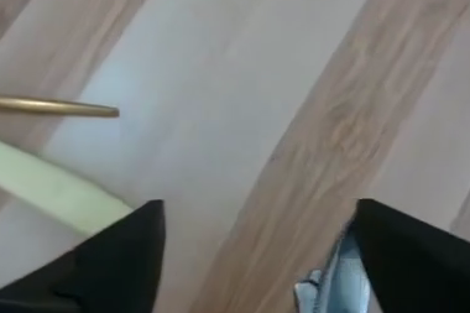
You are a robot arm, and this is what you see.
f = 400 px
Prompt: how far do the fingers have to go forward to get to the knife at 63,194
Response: Approx. 5.9 cm.

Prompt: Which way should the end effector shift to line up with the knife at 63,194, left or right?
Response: Left.

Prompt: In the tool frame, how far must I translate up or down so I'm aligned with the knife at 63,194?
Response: Down: 2.2 cm.

